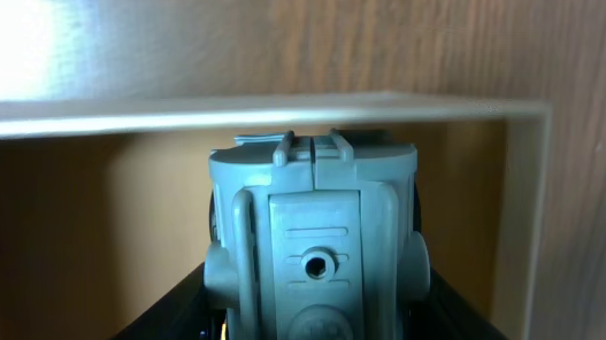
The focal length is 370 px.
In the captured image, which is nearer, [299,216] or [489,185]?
[299,216]

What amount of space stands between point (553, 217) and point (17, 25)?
0.302 m

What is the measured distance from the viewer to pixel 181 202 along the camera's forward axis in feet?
0.597

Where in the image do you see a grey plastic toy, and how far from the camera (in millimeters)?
[312,216], 71 millimeters

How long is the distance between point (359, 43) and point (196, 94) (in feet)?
0.272

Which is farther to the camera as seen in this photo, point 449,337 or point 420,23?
point 420,23

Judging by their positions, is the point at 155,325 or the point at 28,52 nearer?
the point at 155,325

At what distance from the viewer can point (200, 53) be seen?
169 millimetres

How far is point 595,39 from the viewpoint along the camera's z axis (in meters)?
0.210

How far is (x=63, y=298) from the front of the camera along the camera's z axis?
180 millimetres

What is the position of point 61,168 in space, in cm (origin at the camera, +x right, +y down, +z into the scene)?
(-10.7, -0.1, 16.7)

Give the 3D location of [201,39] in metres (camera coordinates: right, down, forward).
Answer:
(-0.046, -0.059, 0.168)

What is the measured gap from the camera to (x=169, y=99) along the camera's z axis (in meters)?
0.171

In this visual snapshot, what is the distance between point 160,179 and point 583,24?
248mm

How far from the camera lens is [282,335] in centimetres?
7.3

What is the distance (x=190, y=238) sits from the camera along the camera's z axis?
0.613 feet

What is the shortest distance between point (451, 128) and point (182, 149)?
142mm

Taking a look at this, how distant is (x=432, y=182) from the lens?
20.8cm
